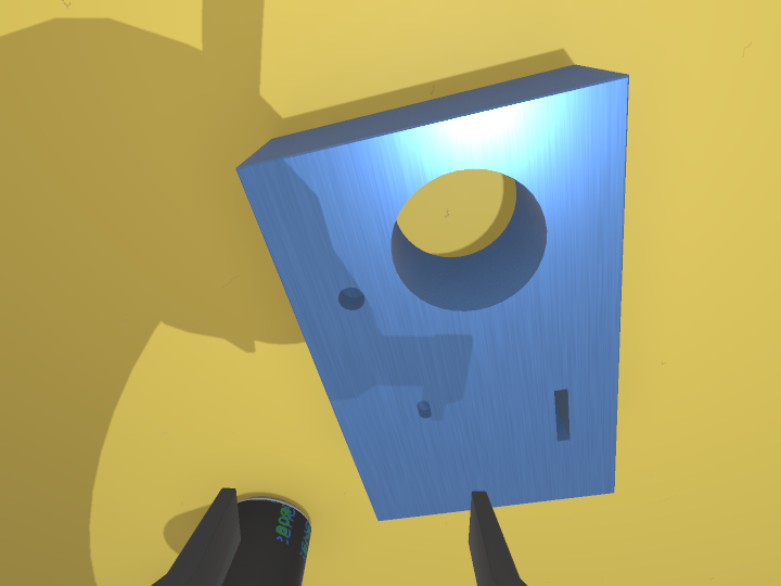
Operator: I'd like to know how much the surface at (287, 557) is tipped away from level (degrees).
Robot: 90
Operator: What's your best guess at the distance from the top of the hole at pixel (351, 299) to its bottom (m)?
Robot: 0.008
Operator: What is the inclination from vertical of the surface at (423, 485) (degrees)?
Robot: 90
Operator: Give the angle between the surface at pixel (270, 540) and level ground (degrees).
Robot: 90
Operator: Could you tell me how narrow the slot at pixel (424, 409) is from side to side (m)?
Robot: 0.005
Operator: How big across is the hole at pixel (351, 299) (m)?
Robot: 0.009
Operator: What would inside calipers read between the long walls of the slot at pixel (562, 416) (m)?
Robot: 0.005
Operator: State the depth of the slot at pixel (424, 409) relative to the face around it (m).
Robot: 0.004
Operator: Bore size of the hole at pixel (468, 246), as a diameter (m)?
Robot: 0.046
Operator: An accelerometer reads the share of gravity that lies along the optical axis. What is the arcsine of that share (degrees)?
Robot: 60
